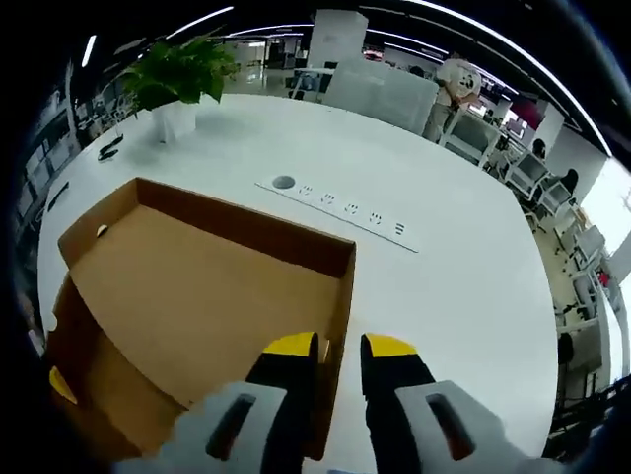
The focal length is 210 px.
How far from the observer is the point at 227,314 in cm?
14.1

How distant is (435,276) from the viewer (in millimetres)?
277

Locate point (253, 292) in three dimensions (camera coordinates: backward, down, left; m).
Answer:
(-0.160, 0.043, 0.066)

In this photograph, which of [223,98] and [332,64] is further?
[332,64]

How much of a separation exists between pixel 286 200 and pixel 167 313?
24.2 centimetres

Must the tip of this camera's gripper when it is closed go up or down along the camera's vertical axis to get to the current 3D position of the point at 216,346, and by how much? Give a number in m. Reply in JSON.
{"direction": "down", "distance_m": 0.022}

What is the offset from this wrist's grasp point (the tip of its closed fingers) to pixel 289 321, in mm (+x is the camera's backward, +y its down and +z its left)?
(-23, 7, 45)

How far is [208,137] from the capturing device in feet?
1.46

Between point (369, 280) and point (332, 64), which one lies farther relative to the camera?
point (332, 64)

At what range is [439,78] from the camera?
5.035ft

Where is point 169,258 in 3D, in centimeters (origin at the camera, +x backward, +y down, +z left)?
(-16.3, 1.8, 16.7)

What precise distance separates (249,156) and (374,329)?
15.89 inches

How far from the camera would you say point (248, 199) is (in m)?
0.31

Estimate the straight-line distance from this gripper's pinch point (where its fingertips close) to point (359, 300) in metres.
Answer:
0.11

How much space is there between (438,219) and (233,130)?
0.57 metres

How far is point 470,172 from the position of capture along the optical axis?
0.59m

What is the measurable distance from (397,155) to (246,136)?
40.8 centimetres

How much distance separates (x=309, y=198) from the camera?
1.091 feet

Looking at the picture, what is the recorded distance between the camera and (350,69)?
68.5 cm

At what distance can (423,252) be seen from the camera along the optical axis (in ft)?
0.99

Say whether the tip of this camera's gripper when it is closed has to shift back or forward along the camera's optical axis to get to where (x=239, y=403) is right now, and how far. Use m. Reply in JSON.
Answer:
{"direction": "back", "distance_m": 0.081}

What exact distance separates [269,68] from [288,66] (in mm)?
540

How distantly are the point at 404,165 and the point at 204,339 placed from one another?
527 millimetres

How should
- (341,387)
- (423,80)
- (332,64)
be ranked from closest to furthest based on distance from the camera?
1. (341,387)
2. (423,80)
3. (332,64)

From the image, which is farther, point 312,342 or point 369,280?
point 369,280

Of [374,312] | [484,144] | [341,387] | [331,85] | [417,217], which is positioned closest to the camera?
[341,387]

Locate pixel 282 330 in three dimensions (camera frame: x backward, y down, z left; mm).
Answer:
(-144, 68, 38)
